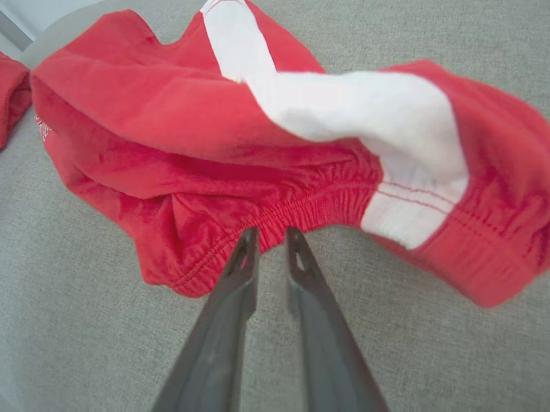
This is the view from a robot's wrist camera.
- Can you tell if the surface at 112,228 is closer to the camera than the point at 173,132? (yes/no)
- no
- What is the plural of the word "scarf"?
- The plural of "scarf" is "scarves", though "scarfs" is also accepted.
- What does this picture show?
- It shows a gripper pointed at a rumpled red and white garment on a grey surface.
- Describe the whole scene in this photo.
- A crumpled red piece of clothing with a wide white stripe lies on a grey, textured surface. Two dark gripper fingers reach up from the bottom of the picture toward it. A bit more red fabric shows at the left edge.
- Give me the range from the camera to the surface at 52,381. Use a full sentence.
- Seen from the camera, the surface at 52,381 lies at a depth of 6.7 inches.
